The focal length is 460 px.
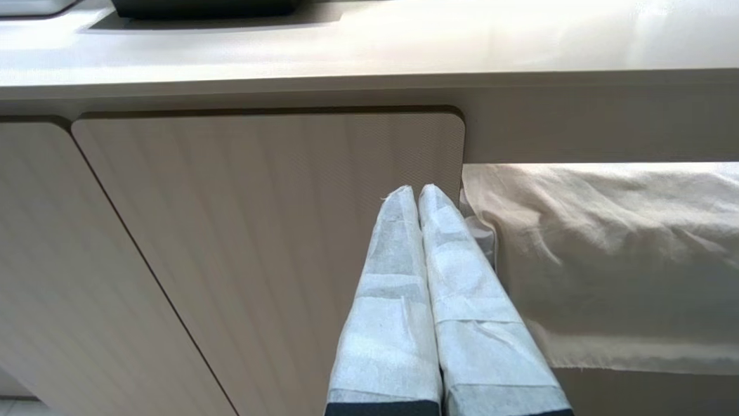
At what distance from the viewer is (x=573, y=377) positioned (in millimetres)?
762

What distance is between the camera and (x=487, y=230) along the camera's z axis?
71.6 cm

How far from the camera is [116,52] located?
1.668ft

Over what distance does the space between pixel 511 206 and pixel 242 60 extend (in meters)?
0.474

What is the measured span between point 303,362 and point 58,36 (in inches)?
22.59

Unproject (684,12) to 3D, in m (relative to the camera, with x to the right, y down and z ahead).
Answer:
(0.348, -0.216, 0.503)

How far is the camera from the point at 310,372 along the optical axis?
0.790 metres

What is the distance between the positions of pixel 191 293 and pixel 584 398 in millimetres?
712

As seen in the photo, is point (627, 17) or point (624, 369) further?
point (624, 369)

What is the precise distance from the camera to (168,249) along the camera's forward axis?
0.597 meters

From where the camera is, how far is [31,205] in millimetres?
565

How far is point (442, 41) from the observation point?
0.477m

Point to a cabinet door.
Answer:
[264,263]

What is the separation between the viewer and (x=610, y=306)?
0.740 meters

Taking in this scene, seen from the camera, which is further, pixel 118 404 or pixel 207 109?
pixel 118 404

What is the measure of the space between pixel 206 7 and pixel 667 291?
790 millimetres

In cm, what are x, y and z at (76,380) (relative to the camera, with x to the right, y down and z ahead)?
(-57.4, 33.9, 89.0)

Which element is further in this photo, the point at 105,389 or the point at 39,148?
the point at 105,389
